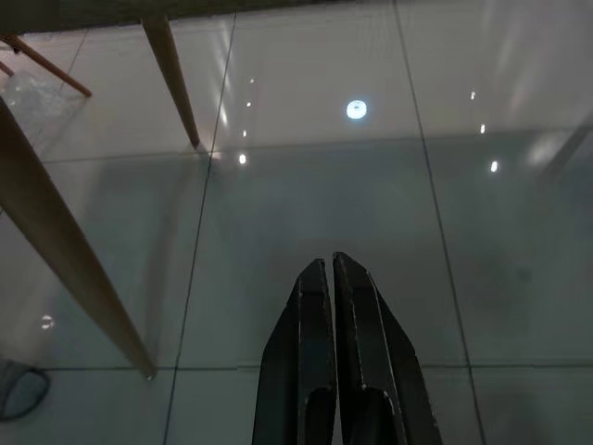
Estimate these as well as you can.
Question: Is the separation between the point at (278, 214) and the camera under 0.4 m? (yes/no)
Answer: No

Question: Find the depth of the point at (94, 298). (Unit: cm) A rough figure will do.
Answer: 47 cm

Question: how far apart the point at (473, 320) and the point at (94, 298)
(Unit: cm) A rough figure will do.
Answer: 69 cm

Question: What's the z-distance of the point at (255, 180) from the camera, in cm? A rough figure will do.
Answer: 99 cm

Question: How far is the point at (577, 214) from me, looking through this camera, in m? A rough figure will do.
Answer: 0.86 m

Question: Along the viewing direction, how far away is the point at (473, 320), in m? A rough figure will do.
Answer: 0.77 m

